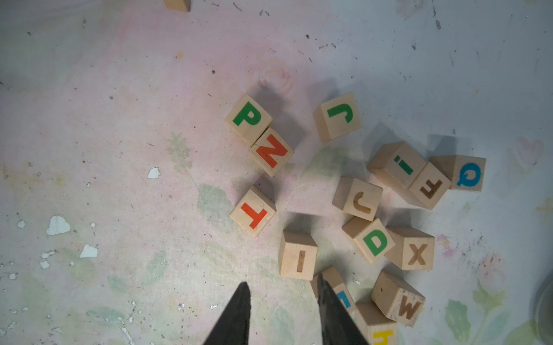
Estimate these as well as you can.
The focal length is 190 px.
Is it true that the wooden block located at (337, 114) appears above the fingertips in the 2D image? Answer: Yes.
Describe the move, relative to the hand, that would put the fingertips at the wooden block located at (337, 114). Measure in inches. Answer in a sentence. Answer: Getting the fingertips onto the wooden block located at (337, 114) requires moving 2 inches right, 2 inches up and 4 inches forward.
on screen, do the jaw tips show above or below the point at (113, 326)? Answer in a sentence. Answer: In the picture, the jaw tips are above the point at (113, 326).
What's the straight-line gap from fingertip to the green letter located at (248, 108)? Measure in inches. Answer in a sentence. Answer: Distance from the claw tips to the green letter located at (248, 108) is estimated at 5 inches.
